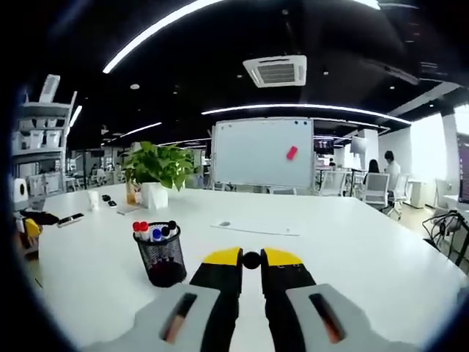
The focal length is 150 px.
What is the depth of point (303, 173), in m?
1.218
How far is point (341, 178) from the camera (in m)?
2.217
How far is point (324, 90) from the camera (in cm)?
266.8
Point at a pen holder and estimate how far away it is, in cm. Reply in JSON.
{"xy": [162, 256], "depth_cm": 19.8}
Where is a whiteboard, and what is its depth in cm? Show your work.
Location: (251, 148)
Endpoints: (263, 117), (263, 185)
Size in the image = 185 - 117 = 68 px
Physical size: about 60.2 cm
Distance = focal length * physical size / size in the image = 150 * 60.2 / 68 = 132.8 cm
